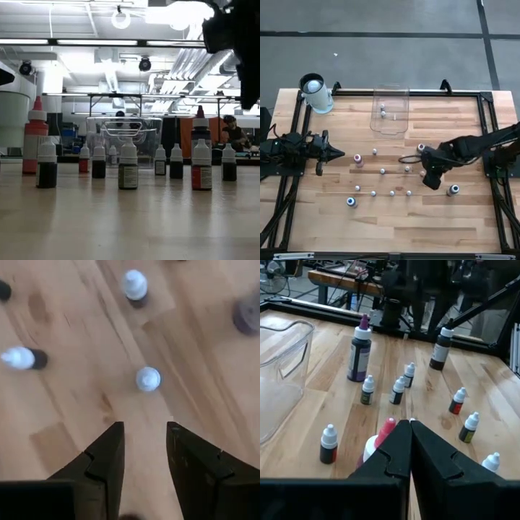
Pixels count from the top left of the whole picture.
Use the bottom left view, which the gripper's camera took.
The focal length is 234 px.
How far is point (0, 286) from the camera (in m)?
0.20
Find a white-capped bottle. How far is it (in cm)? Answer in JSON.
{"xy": [147, 378], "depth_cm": 16.1}
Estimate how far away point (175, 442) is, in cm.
8.7
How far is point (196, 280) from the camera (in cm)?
18.9
